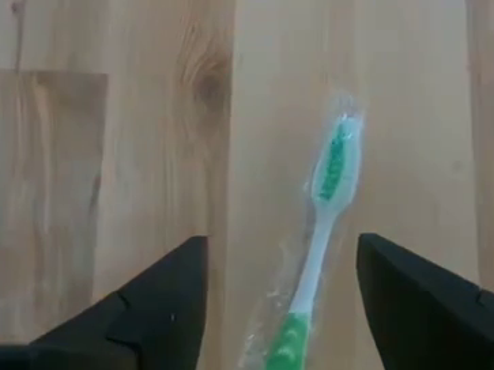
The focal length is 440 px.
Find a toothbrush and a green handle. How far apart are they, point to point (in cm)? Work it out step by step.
Toothbrush: at (336, 170), depth ~ 15.3 cm
Green handle: at (286, 361), depth ~ 14.3 cm
Offset in the image plane ~ 6.4 cm
Depth offset = 15.3 - 14.3 = 1.0 cm
Straight-line distance = sqrt(offset in the image plane**2 + depth offset**2) = sqrt(6.4**2 + 1.0**2) = 6.5 cm
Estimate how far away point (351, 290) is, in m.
0.147
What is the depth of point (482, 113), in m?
0.158
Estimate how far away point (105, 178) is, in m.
0.149
